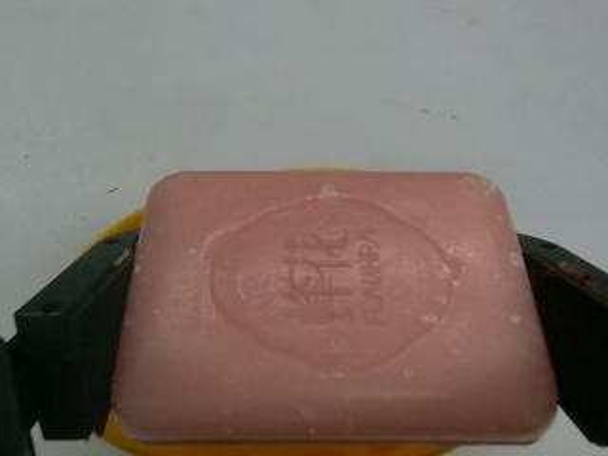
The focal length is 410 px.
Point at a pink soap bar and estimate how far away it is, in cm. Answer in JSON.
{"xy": [333, 323], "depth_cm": 7.1}
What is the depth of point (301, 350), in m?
0.070
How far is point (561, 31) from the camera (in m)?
0.220
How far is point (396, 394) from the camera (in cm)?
6.7
